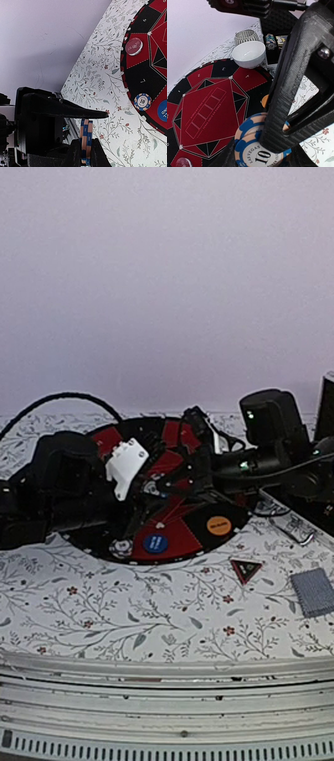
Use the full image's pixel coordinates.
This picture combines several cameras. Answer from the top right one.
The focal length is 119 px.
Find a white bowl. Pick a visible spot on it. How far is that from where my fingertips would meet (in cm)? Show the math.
Where the fingertips would meet: pixel (263, 141), depth ≈ 9.4 cm
White bowl: pixel (249, 54), depth ≈ 42.5 cm
Forward = object depth − fingertip depth = 42.5 − 9.4 = 33.1 cm
Right of the fingertips ≈ -5.0 cm
Down from the fingertips ≈ -15.3 cm
Total distance = √(forward² + right² + down²) = √(33.1² + (-5.0)² + (-15.3)²) = 36.8 cm
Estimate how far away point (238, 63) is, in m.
0.369
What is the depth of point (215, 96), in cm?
36.6
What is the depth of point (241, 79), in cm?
39.7
